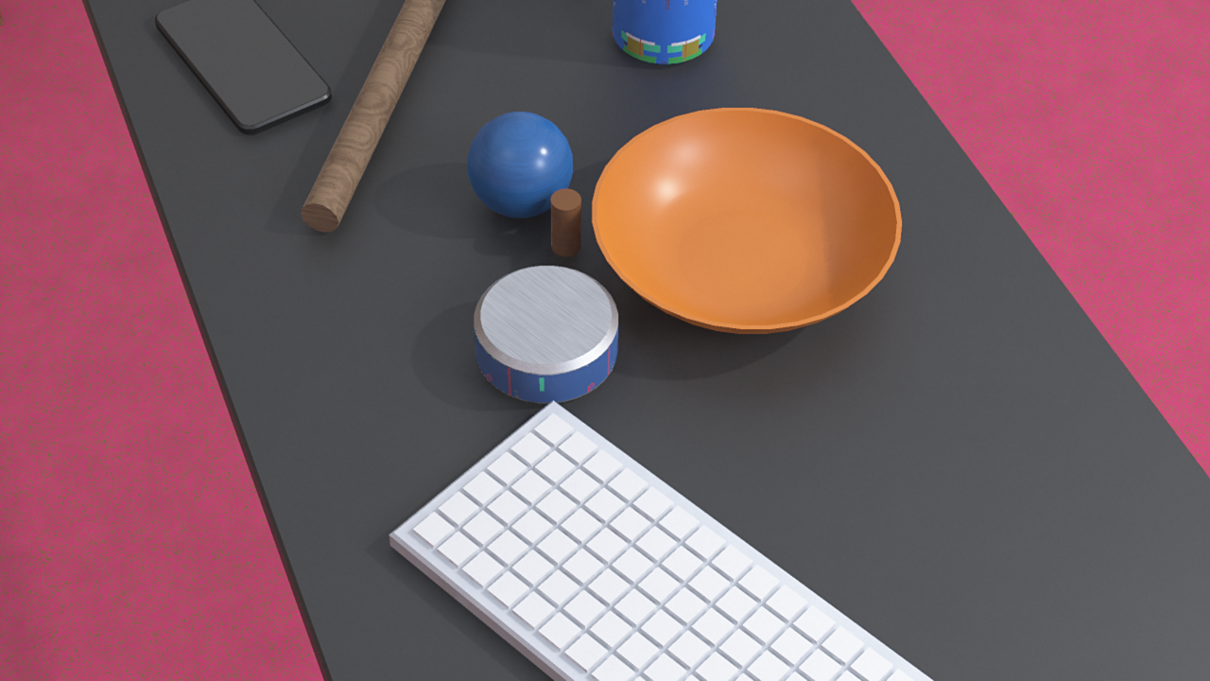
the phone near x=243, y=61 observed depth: 1.32 m
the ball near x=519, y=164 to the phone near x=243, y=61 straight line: 0.25 m
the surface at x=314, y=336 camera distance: 1.17 m
